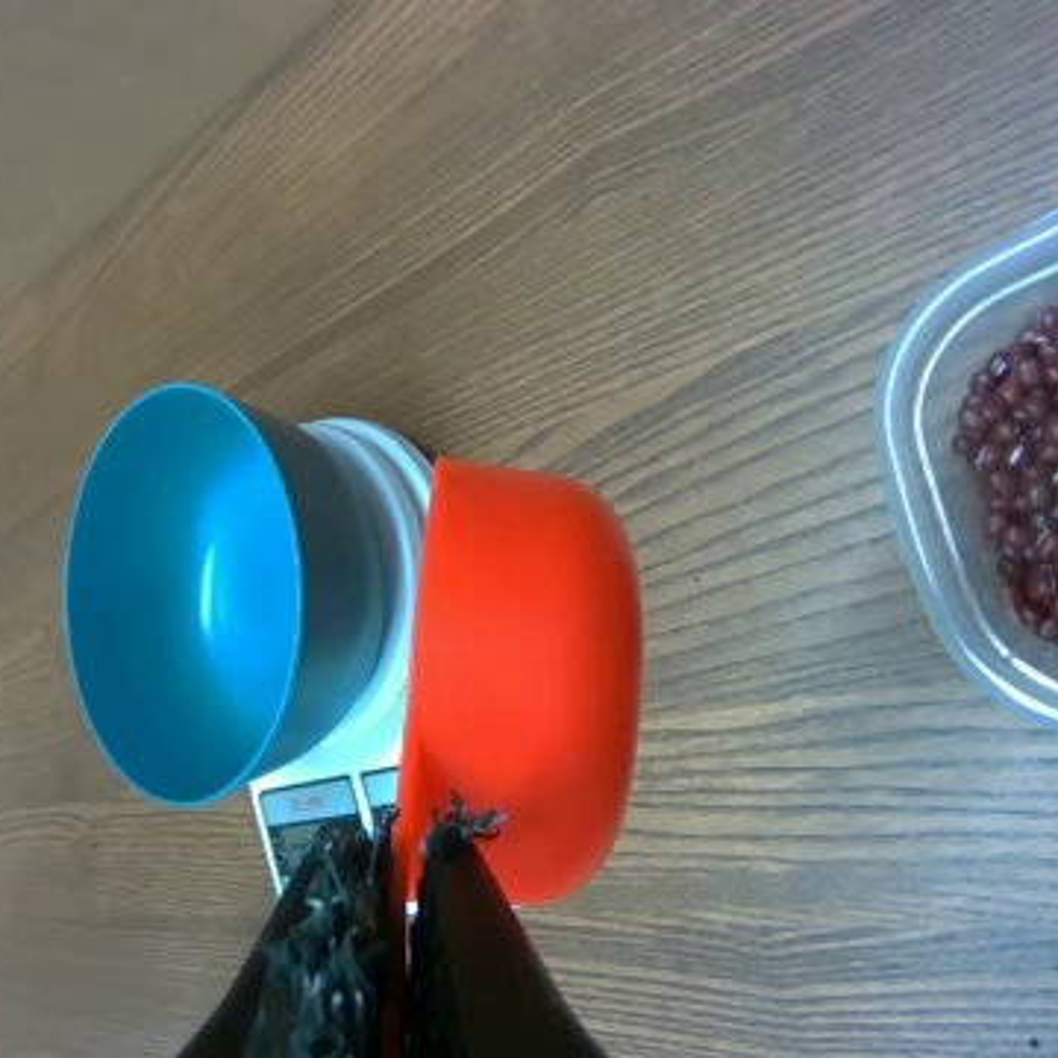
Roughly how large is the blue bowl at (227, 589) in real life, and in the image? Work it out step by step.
Actual size ≈ 15.7 cm
Edges: (226, 398), (226, 792)
Apparent size = 792 − 398 = 394 px
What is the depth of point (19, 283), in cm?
69.6
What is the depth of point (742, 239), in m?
0.33
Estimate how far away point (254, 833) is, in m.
0.50
